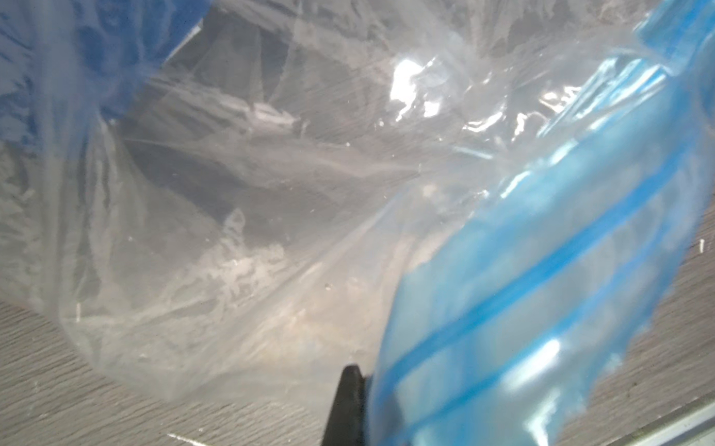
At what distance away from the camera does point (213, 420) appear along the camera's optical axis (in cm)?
19.4

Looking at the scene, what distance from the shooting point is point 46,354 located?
17.6cm

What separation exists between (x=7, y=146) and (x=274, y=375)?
163 mm

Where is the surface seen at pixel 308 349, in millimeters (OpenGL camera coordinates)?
(-26, -63, -193)

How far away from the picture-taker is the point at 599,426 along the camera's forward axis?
0.771 feet

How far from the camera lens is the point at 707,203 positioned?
8.50 inches

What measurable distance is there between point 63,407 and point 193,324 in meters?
0.075

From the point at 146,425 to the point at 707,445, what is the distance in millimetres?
360

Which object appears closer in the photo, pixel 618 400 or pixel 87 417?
pixel 87 417

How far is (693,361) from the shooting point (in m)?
0.237

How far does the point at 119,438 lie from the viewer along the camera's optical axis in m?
0.189

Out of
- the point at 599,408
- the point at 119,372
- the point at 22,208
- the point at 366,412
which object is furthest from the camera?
the point at 599,408

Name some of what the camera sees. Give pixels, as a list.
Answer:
- clear vacuum bag [260,174]
- blue zip strip [551,297]

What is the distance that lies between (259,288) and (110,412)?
96 mm

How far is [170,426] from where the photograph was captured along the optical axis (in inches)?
7.54

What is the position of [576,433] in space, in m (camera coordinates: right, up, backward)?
(0.141, -0.125, -0.233)

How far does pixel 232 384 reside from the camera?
7.55 inches

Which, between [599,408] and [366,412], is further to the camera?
[599,408]
